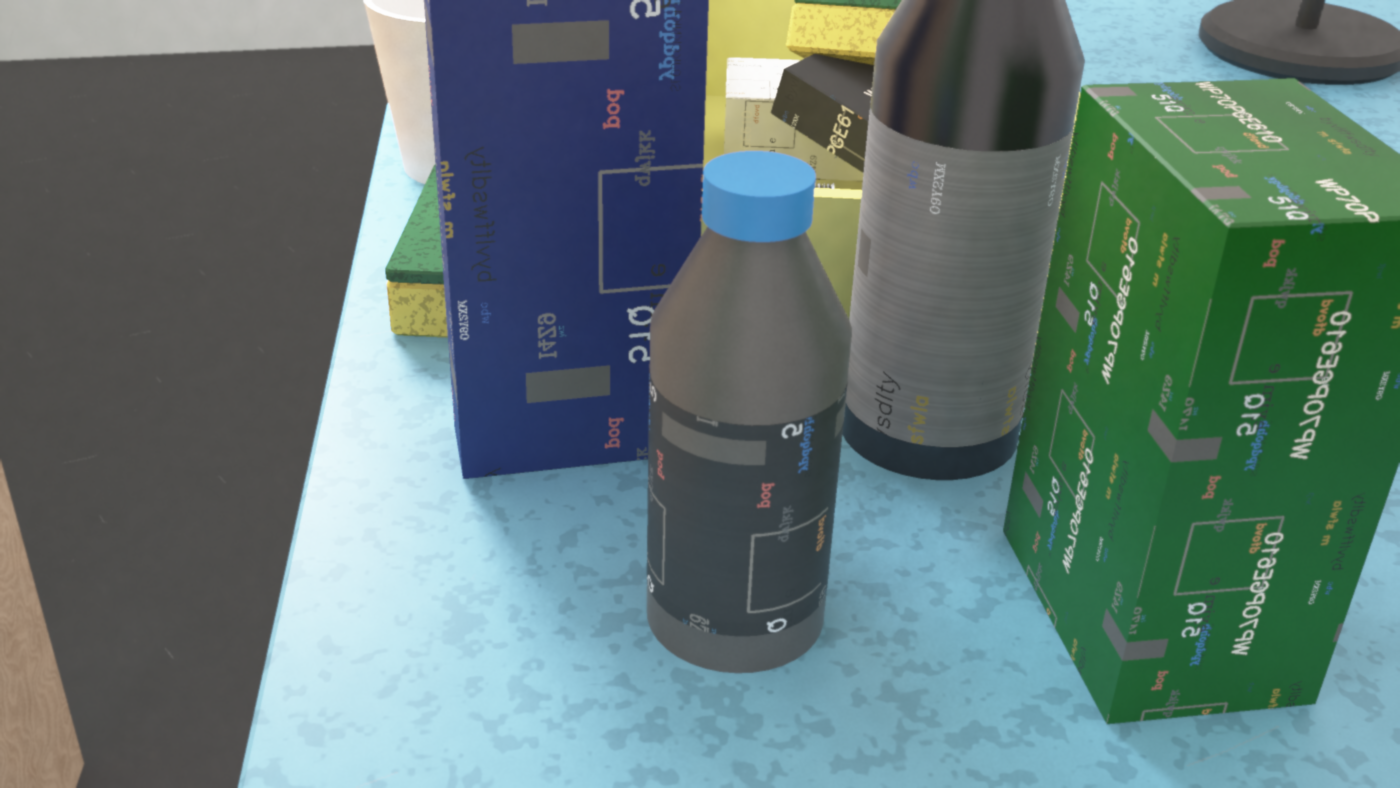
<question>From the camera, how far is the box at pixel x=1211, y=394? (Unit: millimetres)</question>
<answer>373 millimeters</answer>
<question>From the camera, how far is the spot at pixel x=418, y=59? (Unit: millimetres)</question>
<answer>696 millimeters</answer>
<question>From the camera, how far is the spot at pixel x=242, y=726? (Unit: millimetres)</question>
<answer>1400 millimeters</answer>
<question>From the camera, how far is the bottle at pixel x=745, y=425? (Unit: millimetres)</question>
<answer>400 millimeters</answer>
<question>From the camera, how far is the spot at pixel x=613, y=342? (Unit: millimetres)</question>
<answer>512 millimeters</answer>
